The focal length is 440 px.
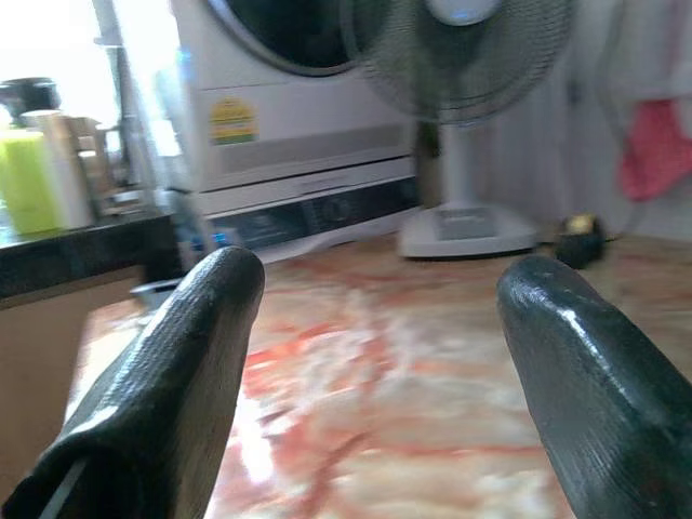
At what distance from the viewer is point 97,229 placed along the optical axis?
900 mm

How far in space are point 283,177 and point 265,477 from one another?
74.4 centimetres

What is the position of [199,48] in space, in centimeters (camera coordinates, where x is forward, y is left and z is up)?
(80.6, 28.0, 39.3)

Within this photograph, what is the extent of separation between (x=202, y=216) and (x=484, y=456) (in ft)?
2.497

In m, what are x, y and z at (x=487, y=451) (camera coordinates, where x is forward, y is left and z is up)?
(0.312, -0.100, -0.140)

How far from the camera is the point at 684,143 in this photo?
0.681 meters

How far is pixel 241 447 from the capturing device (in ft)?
1.148

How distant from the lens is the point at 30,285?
859mm

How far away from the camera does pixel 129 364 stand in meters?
0.061

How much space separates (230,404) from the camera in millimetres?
82

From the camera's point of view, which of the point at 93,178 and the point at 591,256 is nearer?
the point at 591,256

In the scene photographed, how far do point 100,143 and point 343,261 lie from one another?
61.6 cm

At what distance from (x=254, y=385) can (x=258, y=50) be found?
680mm

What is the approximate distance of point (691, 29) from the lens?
640 mm

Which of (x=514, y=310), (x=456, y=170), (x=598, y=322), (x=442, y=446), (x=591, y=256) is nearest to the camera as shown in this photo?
(x=598, y=322)

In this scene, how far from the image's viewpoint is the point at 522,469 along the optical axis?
29.1cm

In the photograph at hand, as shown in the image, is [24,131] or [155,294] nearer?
[155,294]

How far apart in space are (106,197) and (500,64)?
85.7 cm

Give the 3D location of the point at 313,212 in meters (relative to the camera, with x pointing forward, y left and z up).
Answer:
(1.002, 0.083, 0.104)

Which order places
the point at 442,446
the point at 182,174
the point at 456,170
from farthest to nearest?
1. the point at 182,174
2. the point at 456,170
3. the point at 442,446

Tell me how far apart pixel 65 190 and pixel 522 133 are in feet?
3.150

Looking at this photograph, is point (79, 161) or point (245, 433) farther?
point (79, 161)

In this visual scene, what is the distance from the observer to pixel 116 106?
0.931 meters
